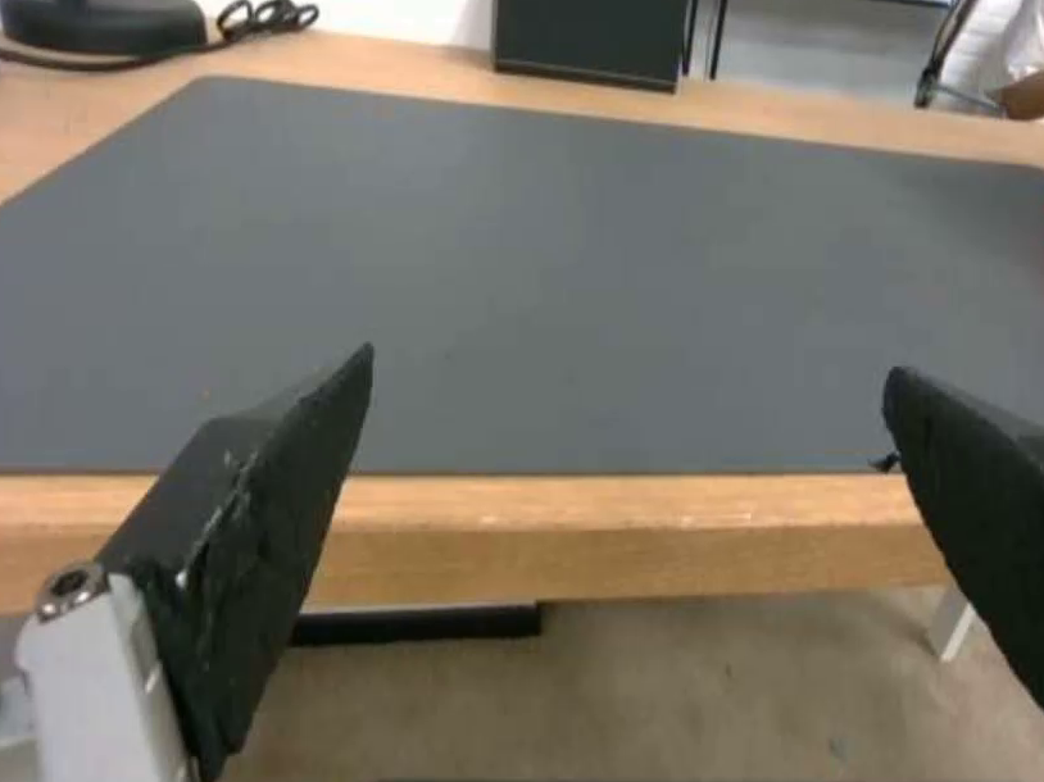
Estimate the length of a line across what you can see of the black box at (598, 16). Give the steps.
True span: about 19.7 cm
Endpoints: (494, 4), (683, 26)
Apparent span = sqrt((683 - 494)^2 + (26 - 4)^2) = 190 px
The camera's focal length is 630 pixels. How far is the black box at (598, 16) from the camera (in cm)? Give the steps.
Depth = focal length * true span / apparent span = 630 * 19.7 / 190 = 65.3 cm
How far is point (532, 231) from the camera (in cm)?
33.7
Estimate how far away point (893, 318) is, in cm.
31.4
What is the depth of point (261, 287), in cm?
25.9
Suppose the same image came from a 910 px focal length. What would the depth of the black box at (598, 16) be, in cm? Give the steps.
Depth = focal length * true span / apparent span = 910 * 19.7 / 190 = 94.4 cm
